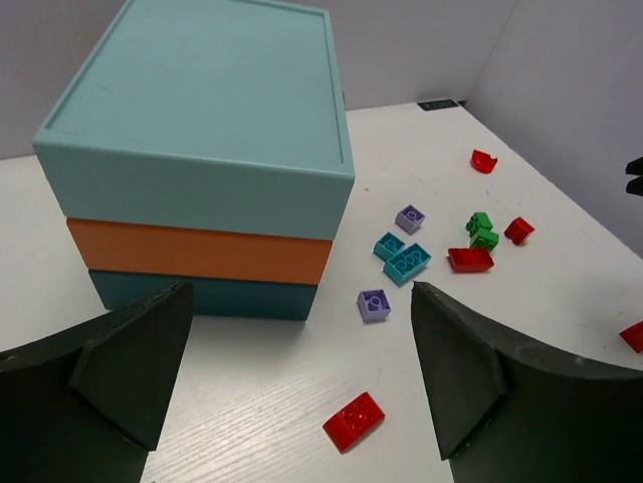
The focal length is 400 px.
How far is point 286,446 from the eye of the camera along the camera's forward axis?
391 millimetres

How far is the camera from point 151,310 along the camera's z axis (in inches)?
4.47

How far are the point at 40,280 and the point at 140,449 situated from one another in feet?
1.444

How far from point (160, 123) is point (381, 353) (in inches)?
13.59

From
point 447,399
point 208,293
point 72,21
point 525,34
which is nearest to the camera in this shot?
point 447,399

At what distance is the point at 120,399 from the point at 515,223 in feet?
2.137

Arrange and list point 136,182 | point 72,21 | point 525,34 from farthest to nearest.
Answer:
point 525,34, point 72,21, point 136,182

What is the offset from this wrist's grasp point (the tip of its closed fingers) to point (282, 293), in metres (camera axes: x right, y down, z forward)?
(-0.028, 0.034, 0.269)

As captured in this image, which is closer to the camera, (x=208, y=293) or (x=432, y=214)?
(x=208, y=293)

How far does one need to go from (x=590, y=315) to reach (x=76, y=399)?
67.1 centimetres

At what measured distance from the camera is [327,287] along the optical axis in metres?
0.521

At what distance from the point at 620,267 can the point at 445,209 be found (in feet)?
0.997

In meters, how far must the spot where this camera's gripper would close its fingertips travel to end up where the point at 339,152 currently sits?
0.197

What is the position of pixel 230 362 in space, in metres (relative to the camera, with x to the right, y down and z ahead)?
(-0.092, 0.129, 0.435)

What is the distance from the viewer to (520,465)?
0.241 feet

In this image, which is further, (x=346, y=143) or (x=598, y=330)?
(x=598, y=330)

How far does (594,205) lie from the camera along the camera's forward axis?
0.769 metres

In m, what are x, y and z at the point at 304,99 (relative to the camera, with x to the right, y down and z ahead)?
(-0.008, -0.136, 0.368)

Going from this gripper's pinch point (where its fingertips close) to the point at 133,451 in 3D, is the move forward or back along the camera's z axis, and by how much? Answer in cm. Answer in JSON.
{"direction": "back", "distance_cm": 4.6}

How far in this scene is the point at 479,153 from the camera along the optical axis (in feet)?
2.501

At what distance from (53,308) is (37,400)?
444 millimetres

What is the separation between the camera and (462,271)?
574 millimetres

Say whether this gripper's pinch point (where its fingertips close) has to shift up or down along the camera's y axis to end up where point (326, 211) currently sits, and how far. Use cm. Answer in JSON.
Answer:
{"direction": "up", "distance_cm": 4.4}

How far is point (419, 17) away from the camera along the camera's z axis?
716 mm

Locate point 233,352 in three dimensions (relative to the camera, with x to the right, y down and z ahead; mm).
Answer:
(-90, 120, 442)

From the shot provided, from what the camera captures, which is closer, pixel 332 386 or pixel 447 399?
pixel 447 399

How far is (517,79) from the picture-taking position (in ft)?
2.750
